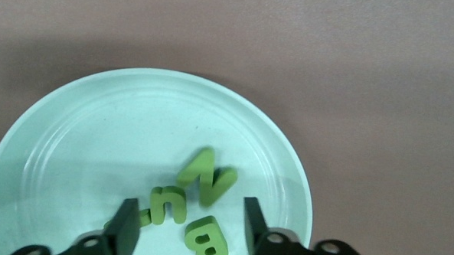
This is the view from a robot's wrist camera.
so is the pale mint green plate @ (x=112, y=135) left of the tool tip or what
Yes.

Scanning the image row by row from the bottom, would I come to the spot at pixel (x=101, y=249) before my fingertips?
Yes.

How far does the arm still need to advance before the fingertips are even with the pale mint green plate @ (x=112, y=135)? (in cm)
3.1 cm.

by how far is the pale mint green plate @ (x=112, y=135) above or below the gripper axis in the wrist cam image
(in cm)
3.5 cm up.

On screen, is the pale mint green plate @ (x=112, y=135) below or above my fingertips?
Above.

